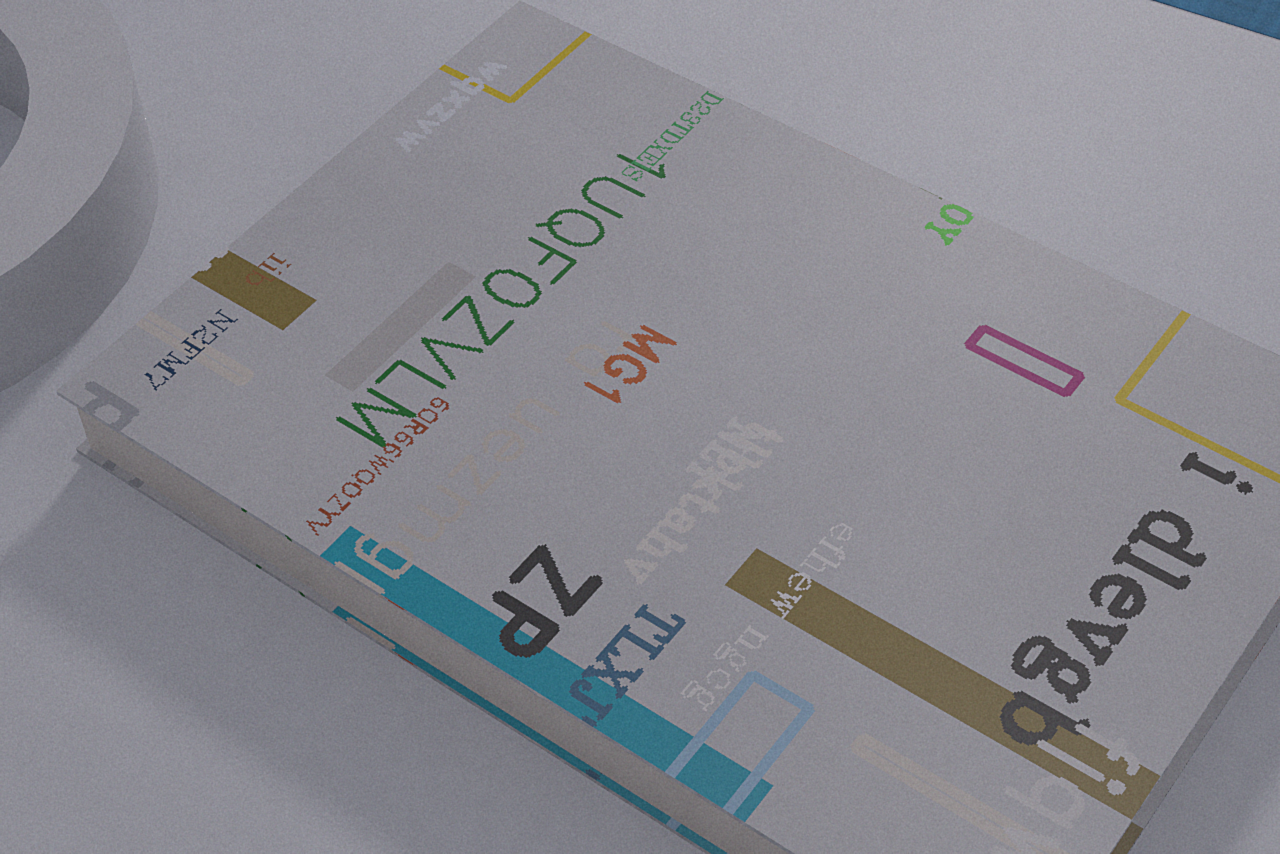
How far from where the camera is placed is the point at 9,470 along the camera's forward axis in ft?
1.183

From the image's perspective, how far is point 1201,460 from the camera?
1.106 ft

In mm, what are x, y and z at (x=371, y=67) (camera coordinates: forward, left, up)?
(426, 53, 72)

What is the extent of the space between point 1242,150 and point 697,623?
0.160 meters

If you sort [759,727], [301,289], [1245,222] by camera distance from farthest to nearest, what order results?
[1245,222]
[301,289]
[759,727]

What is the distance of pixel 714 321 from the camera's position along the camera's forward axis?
358 mm

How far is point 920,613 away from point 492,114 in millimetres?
132

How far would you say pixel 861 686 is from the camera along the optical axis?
0.311m

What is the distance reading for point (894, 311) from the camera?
0.359 metres

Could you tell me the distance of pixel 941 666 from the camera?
313 millimetres

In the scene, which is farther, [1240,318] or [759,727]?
[1240,318]

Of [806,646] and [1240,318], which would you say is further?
[1240,318]

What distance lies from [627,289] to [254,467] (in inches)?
2.77

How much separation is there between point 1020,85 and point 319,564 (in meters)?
0.175

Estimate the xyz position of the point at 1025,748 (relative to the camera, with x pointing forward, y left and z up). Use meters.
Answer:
(0.304, -0.055, -0.046)

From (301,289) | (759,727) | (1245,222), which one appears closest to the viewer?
(759,727)

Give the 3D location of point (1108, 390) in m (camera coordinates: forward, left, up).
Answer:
(0.347, -0.076, 0.006)

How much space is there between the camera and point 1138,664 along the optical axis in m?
0.313

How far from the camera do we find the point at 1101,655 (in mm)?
314

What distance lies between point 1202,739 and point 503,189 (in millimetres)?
152

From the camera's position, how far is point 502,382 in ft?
1.149

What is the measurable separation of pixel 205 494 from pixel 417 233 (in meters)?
0.061
